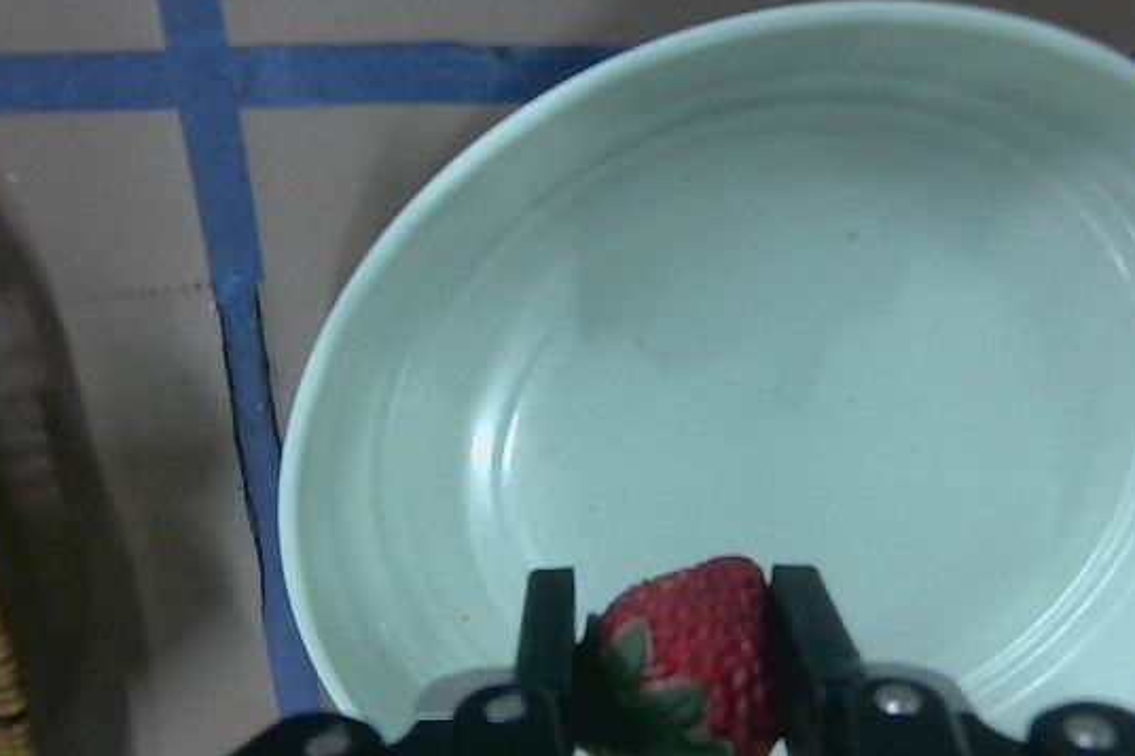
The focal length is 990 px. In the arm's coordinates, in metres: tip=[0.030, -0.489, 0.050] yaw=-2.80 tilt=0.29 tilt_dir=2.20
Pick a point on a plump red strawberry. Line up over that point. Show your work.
Plump red strawberry: at (676, 714)
Where the gripper would land: (676, 622)
Gap right in the picture ~ -0.003 m
Gap up in the picture ~ 0.009 m (measured parallel to the ground, though from here the point appears below the landing spot)
Picture right, in the arm's axes = (cos(yaw), sin(yaw)) = (cos(-2.80), sin(-2.80)) = (-0.942, -0.335)
Picture up, in the arm's axes = (-sin(yaw), cos(yaw)) = (0.335, -0.942)
Move = gap right * picture right + gap up * picture up = -0.003 * (-0.942, -0.335) + 0.009 * (0.335, -0.942) = (0.006, -0.007) m
New position = tip + move = (0.030, -0.489) + (0.006, -0.007) = (0.036, -0.496) m
Distance to move = sqrt(0.006**2 + (-0.007)**2) = 0.009 m
Lined up before the move (within 0.02 m)? 0.009 < 0.02, so yes
